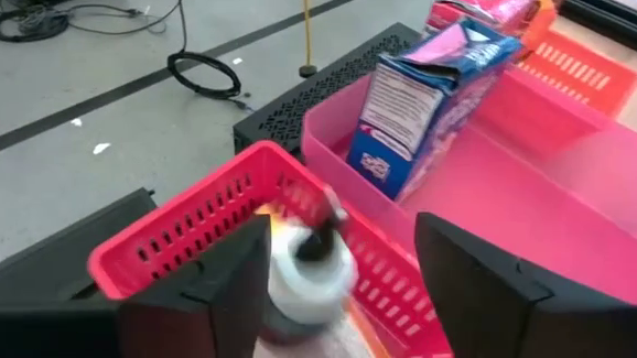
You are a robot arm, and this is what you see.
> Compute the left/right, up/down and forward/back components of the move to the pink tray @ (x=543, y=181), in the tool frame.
Right 188 mm / down 61 mm / forward 180 mm.
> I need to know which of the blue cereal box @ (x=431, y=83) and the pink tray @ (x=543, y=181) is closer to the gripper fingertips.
The blue cereal box.
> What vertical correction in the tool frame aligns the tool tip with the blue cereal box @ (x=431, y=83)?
Up 34 mm.
